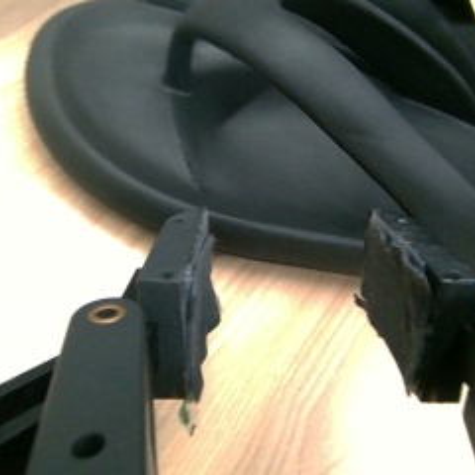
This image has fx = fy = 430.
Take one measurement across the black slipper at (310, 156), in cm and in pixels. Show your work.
True size ≈ 7.9 cm
Opposite edges: (276, 259), (344, 56)
Size in the image = sqrt((344 - 276)^2 + (259 - 56)^2) = 214 px
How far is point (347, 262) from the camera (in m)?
0.17
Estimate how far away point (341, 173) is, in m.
0.18
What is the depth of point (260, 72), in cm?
15.2
